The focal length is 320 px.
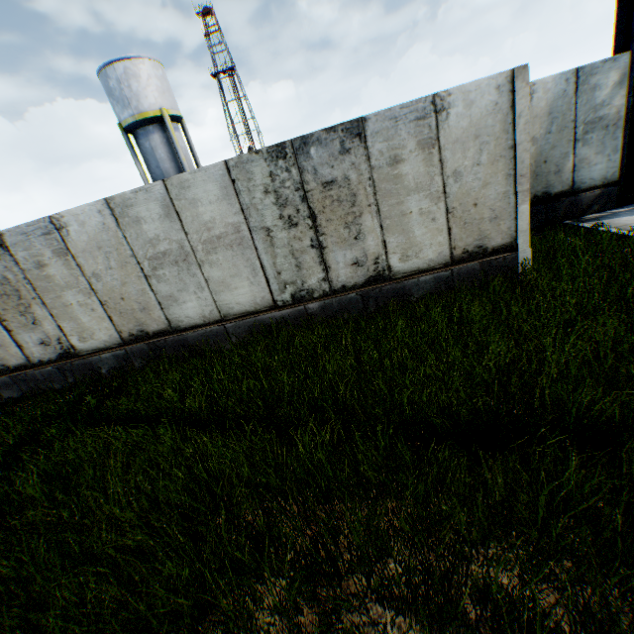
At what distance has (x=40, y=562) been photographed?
3.28 metres

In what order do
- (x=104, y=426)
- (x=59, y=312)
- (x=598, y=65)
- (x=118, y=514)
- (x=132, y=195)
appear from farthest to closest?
(x=598, y=65)
(x=59, y=312)
(x=132, y=195)
(x=104, y=426)
(x=118, y=514)

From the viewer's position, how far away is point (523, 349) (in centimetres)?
390

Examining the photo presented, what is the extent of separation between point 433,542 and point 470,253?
16.9 feet

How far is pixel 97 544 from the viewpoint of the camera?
2.98m

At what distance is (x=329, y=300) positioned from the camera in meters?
6.63

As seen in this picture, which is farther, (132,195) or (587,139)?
(587,139)

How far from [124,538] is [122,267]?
16.7 feet

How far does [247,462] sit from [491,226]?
228 inches

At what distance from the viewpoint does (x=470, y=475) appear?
10.0ft

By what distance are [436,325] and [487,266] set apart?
2.01 meters

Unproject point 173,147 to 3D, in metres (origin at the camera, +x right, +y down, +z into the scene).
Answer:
(-9.94, -11.80, 22.02)

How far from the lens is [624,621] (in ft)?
6.78

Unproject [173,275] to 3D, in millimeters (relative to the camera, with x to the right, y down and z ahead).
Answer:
(-2956, -849, 6547)

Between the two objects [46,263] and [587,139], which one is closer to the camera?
[46,263]

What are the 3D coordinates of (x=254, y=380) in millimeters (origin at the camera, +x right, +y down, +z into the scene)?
(-1040, 1057, 5242)

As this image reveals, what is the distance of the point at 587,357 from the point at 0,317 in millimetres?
10705

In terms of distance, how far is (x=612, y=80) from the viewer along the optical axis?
7.68 meters

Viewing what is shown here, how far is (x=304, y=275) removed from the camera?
6469 mm

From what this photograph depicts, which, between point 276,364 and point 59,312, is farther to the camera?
point 59,312

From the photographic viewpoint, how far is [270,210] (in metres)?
5.97

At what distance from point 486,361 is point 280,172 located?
4539 millimetres

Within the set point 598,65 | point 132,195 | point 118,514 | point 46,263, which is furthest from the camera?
point 598,65
